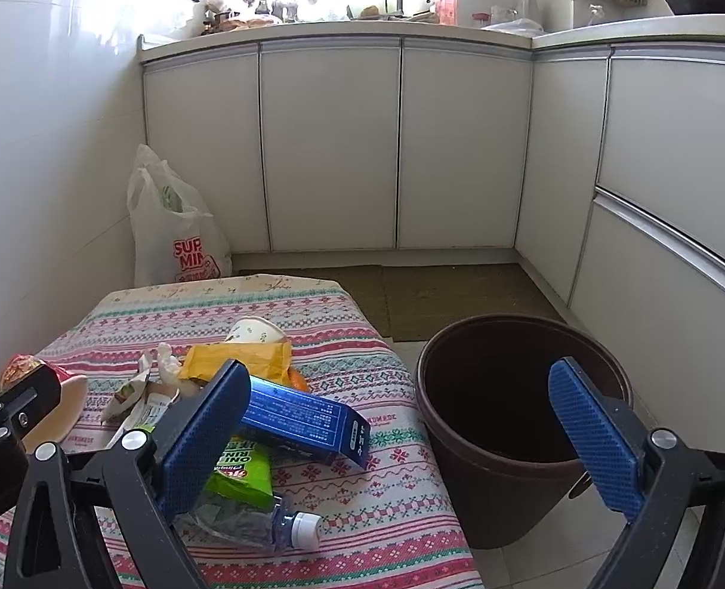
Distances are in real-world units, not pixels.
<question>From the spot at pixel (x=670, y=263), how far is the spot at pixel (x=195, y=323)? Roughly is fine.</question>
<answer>about 79 centimeters</answer>
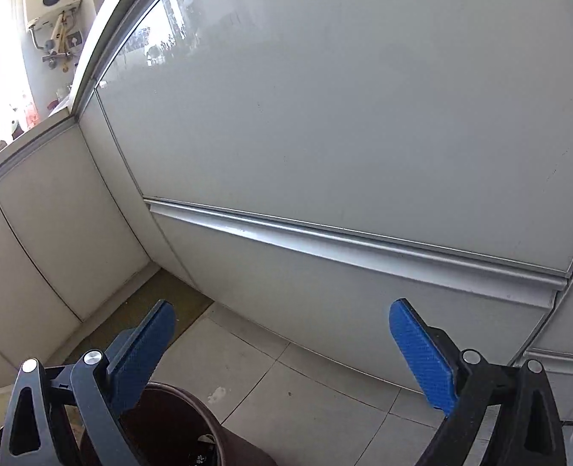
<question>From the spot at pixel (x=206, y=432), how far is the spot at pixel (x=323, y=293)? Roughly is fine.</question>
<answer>about 36 centimeters</answer>
